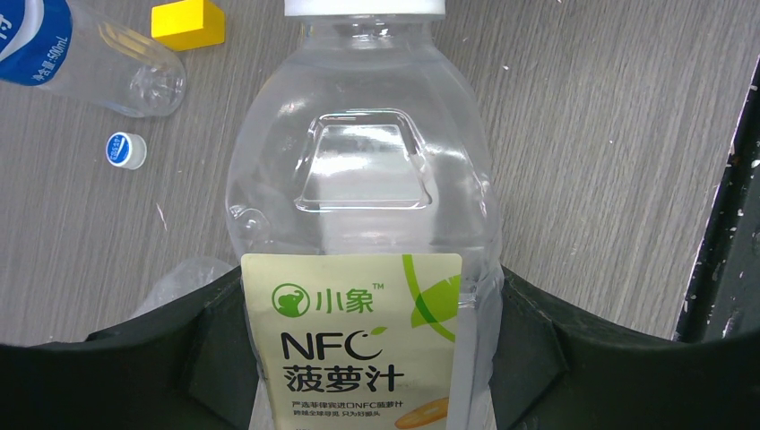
With x increasing toward the image's left edge, which of the white-yellow-orange label at (352, 313) or the bluish-white cap at (125, 147) has the larger x?
the bluish-white cap
Leave the leftmost of the two items and take the other. Which one gets taken, the bottle at (72, 54) or the white-yellow-orange label at (352, 313)?
the white-yellow-orange label
For a loop over y counting up from 0 in top-left-origin pixel coordinates, which is reached first, the white-yellow-orange label at (352, 313) or the bluish-white cap at (125, 147)?
the bluish-white cap
Right or left: which direction should I push the bluish-white cap at (125, 147) to close its gap with the photo's centre line?
right
To centre the bottle at (72, 54) in the shot, which way should the camera pan, left or right?
left
